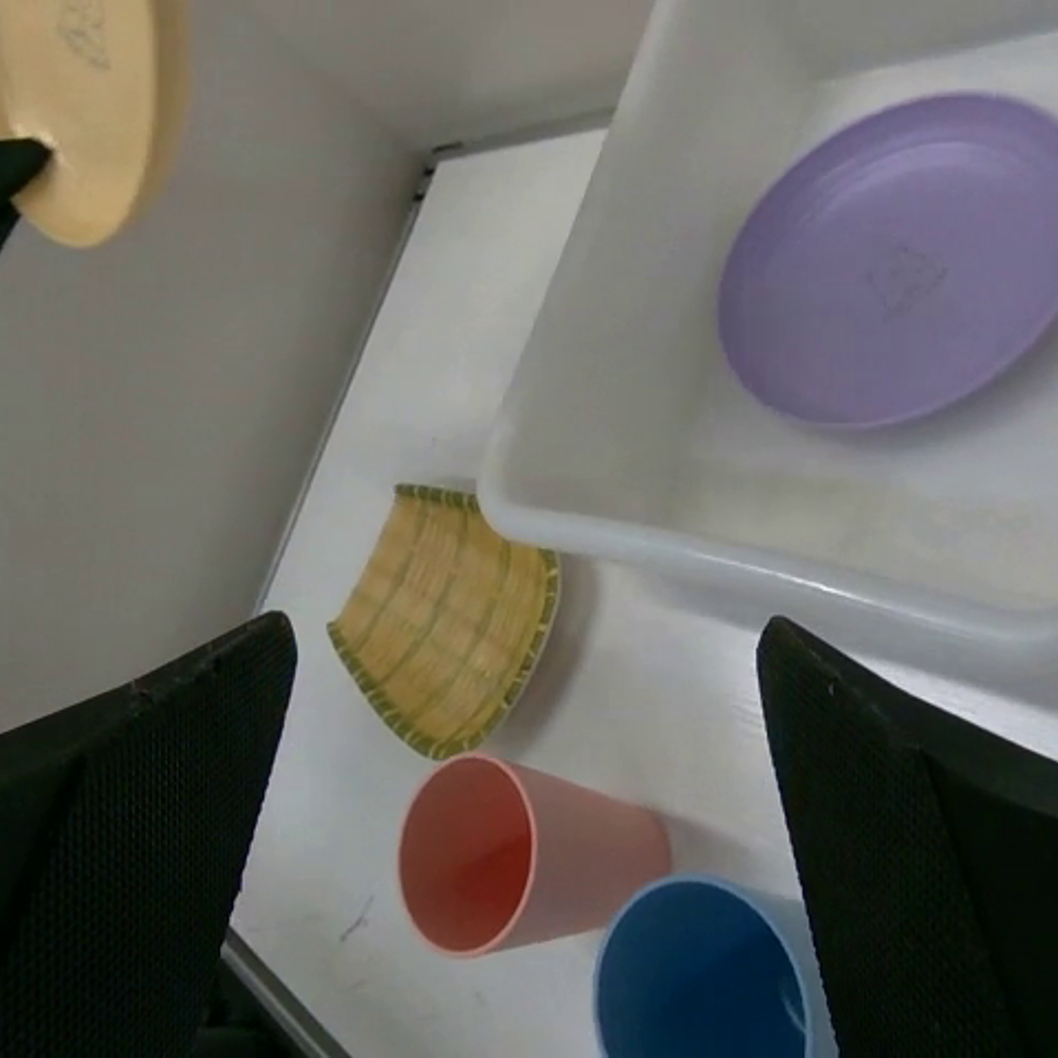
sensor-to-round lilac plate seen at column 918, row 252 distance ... 47.6 centimeters
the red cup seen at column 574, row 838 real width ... 7.9 centimeters
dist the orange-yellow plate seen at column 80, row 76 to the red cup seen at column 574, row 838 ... 41.0 centimeters
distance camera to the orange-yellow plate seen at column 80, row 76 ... 38.8 centimeters
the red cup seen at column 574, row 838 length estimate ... 13.5 centimeters
